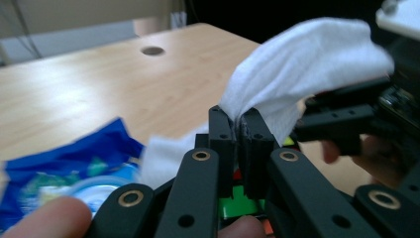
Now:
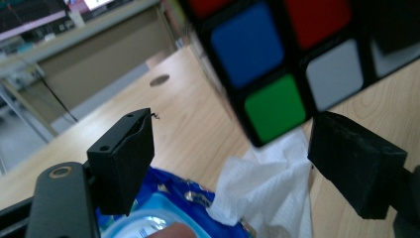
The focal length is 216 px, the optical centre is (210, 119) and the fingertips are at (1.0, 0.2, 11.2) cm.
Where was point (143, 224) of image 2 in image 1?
[108, 191]
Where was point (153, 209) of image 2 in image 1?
[121, 179]
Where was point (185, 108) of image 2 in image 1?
[173, 90]
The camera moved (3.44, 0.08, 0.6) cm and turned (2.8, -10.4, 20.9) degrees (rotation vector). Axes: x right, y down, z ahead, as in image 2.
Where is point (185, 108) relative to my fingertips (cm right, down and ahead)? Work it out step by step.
Match in image 1: (173, 90)
Lens distortion: small
Without the rotation = (173, 90) rotated by (-2.8, 10.4, -20.9) degrees = (206, 109)
Parallax in x = 206 - 185 = 21 px
Pixels from centre = 206 - 210 = -4 px
Depth = (focal length * move right - pixels from centre * move ahead) / parallax = (216 * 3.44 - (-4) * 0.6) / 21 = (743.04 - (-2.4)) / 21 = 745.44 / 21 = 35.5 cm
Right of the camera ~ -4.0 cm
Down from the camera ~ -1.7 cm
From the fingertips = (right, down, depth) - fingertips = (-4.0, -1.7, 35.5) - (1.0, 0.2, 11.2) = (-5.0, -1.9, 24.3) cm
If I closed now, would that point be between the fingertips? no
